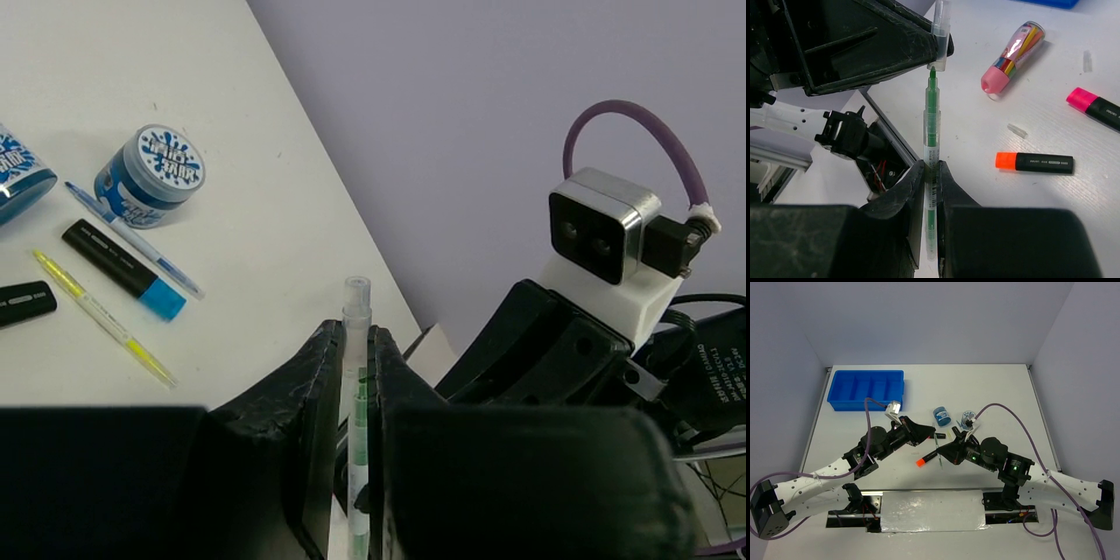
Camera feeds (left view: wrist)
(1) Determine the physical width of the blue-ended marker near (123, 270).
Solution: That'd be about 2.4 centimetres.
(2) How much does the blue-ended marker near (123, 270) measure along its longest side?
Solution: Roughly 10.5 centimetres at its longest.
